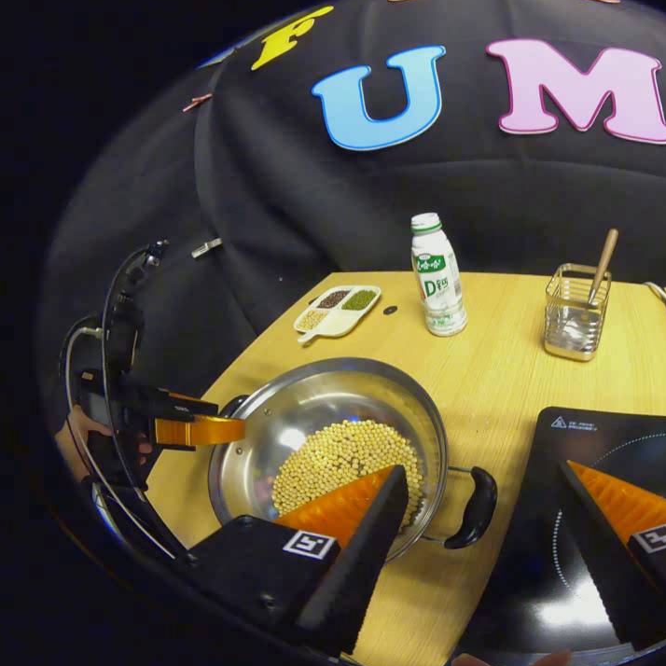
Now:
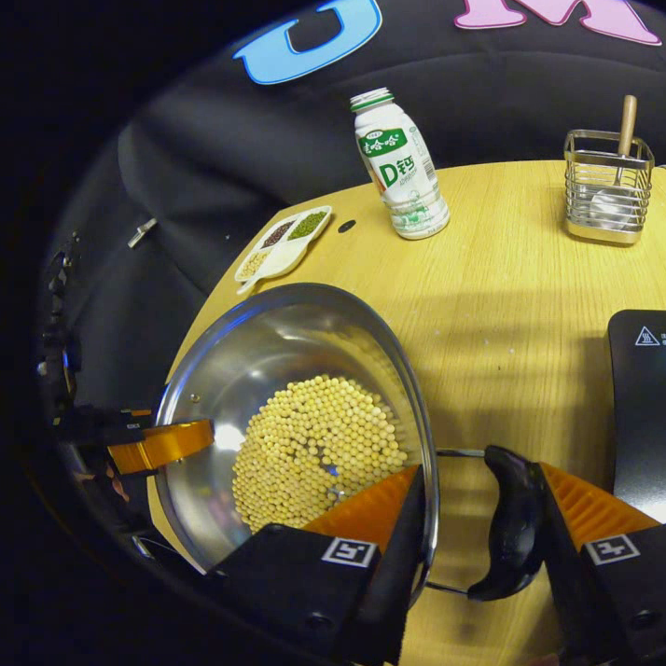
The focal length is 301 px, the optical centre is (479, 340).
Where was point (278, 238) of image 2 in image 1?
[334, 303]
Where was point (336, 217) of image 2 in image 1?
[382, 299]
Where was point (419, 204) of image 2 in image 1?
[446, 313]
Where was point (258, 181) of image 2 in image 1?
[319, 238]
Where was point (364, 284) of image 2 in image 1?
[399, 361]
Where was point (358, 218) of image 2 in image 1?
[399, 305]
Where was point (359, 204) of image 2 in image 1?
[401, 292]
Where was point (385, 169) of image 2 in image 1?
[428, 284]
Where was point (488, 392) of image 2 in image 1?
[466, 445]
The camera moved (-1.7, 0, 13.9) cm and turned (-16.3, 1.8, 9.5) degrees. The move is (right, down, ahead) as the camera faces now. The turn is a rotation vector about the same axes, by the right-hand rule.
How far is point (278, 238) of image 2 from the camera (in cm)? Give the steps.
In image 1: (334, 303)
Lens distortion: too large to triangulate
Depth by eye ≈ 39.2 cm
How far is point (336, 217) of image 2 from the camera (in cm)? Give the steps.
In image 1: (382, 299)
Lens distortion: too large to triangulate
Depth by eye ≈ 42.0 cm
